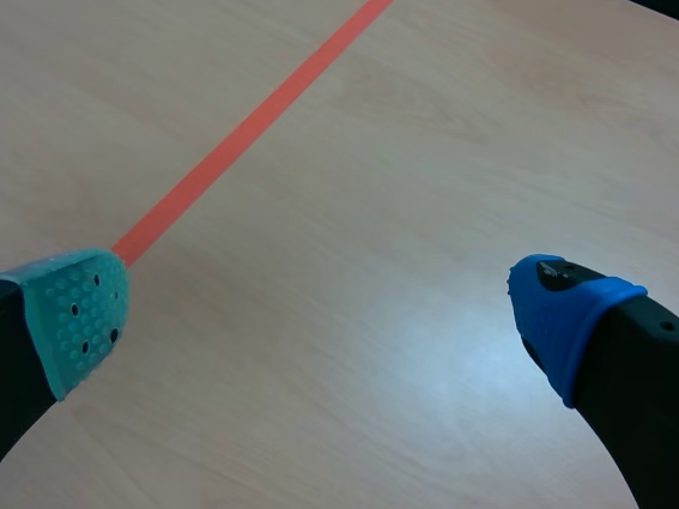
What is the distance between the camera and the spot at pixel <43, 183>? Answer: 346 millimeters.
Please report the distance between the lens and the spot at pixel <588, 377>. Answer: 87 millimeters.
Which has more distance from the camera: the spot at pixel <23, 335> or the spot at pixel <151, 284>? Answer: The spot at pixel <151, 284>.
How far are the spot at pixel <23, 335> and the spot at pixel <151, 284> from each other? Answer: 238 millimeters.
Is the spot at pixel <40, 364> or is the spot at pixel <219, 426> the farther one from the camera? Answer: The spot at pixel <219, 426>.
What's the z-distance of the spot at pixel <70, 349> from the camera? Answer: 97 millimeters.
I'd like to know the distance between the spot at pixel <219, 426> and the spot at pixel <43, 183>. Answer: 221 millimeters.
